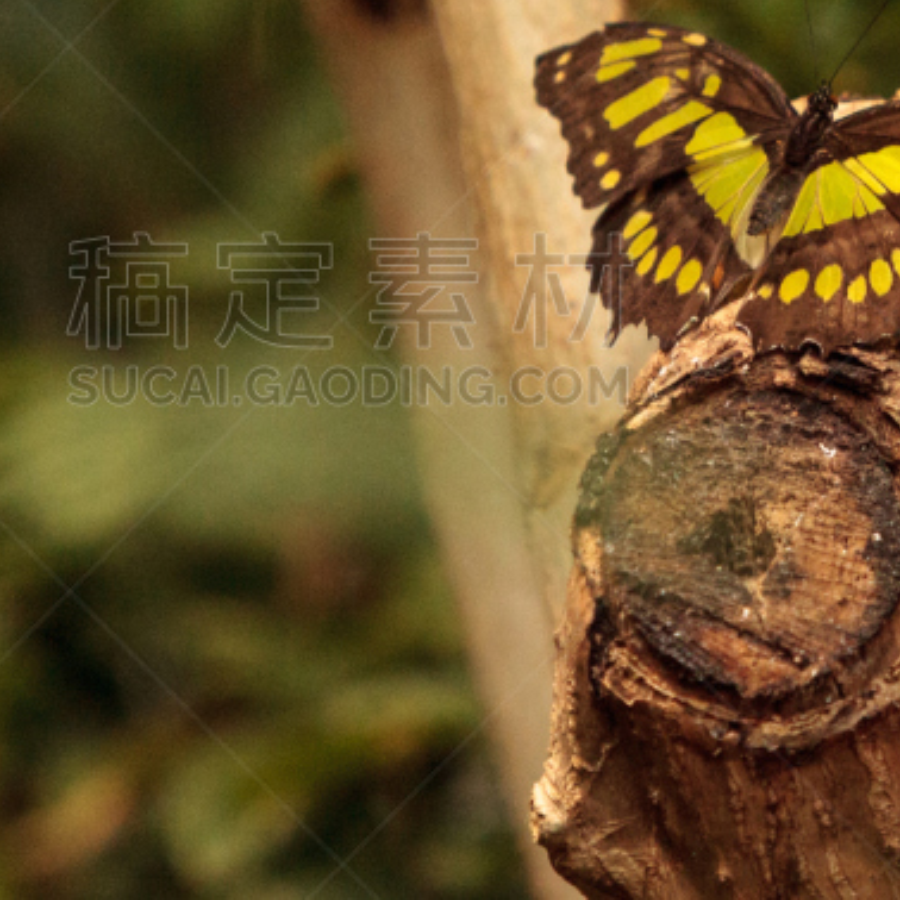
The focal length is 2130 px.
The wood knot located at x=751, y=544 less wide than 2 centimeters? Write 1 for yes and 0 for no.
0

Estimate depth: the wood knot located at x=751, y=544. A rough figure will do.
Somewhere near 26 centimeters.

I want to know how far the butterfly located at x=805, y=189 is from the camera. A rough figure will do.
It's roughly 30 centimeters from the lens.

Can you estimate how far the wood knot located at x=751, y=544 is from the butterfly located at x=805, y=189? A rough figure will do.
The distance is about 7 centimeters.

